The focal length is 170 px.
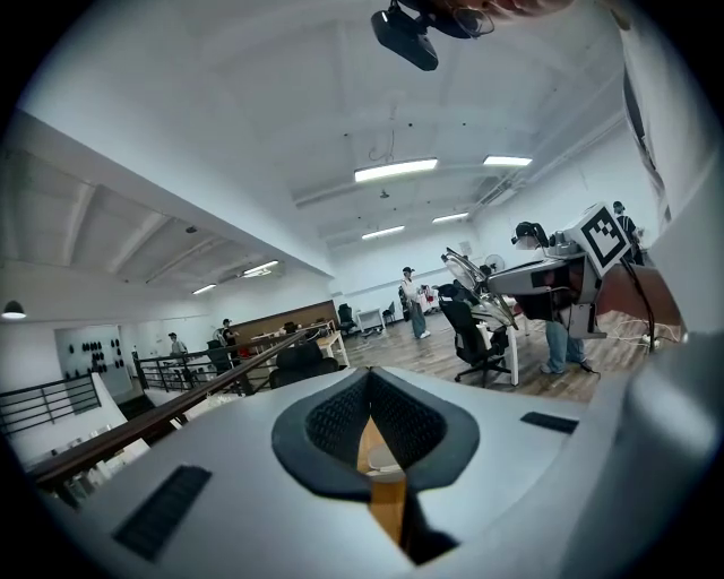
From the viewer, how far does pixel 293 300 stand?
5572 millimetres

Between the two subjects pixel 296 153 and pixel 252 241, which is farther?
pixel 296 153

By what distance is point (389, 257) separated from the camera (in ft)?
18.829

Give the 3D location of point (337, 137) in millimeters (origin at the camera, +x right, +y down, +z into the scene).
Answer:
(-404, -2213, 2019)

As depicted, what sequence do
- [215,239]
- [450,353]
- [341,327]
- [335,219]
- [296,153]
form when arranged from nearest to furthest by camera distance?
[296,153] < [450,353] < [215,239] < [335,219] < [341,327]

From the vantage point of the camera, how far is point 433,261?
568.3cm

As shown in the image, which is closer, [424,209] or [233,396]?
[233,396]

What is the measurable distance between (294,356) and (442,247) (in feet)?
19.369

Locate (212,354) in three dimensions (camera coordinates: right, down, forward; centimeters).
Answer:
(-296.2, 129.4, 253.7)

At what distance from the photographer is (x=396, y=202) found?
4.286 m

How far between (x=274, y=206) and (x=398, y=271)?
4.370 meters

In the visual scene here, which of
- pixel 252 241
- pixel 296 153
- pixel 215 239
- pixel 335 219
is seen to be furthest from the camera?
pixel 335 219

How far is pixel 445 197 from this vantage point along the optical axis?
14.534 feet

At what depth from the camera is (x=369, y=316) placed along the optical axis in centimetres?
571.1

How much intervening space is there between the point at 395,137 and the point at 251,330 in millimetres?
6850

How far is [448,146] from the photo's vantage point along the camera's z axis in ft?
8.224

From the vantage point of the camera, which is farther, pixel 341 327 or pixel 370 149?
pixel 341 327

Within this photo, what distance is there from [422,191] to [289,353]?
179.66 inches

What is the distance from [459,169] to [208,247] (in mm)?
6107

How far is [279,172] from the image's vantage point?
2.363m

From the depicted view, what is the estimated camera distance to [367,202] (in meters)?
3.984

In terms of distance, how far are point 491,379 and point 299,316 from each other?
5468 mm

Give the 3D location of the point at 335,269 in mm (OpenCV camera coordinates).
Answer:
(-1011, -619, 5731)
